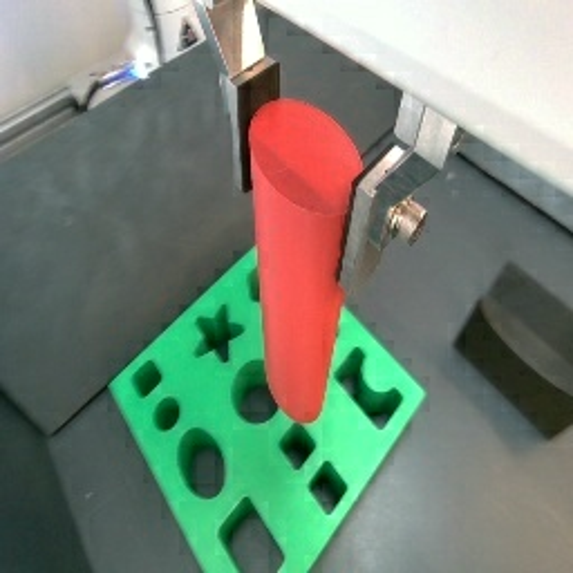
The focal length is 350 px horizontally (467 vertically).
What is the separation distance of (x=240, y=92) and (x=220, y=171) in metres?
0.316

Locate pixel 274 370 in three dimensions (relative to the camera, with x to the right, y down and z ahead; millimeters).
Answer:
(-3, 37, 215)

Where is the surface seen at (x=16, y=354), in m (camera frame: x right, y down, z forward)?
(-0.274, 0.051, 0.361)

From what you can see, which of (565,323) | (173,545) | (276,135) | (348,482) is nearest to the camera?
(276,135)

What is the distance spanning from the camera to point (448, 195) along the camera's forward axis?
527 mm

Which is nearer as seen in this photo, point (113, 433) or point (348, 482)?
point (348, 482)

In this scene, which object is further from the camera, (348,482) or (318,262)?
(348,482)

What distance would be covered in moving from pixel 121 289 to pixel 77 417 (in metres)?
0.121

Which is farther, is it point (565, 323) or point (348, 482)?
point (565, 323)

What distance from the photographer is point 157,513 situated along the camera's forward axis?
0.352 meters

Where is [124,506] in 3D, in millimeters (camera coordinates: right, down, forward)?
(-159, 168, 356)

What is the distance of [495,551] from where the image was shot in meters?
0.323

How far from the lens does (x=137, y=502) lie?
0.357 metres

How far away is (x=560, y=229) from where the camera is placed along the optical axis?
1.604 feet

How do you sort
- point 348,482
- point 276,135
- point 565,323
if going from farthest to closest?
point 565,323 > point 348,482 > point 276,135

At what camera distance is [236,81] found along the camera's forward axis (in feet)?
0.450

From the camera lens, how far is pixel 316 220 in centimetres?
12.7

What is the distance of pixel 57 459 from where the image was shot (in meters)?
0.379

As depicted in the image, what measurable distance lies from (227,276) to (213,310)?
0.035 meters

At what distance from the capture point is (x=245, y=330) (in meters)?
0.385

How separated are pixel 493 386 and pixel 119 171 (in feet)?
1.493

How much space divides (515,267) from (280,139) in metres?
0.414

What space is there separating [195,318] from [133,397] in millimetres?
88
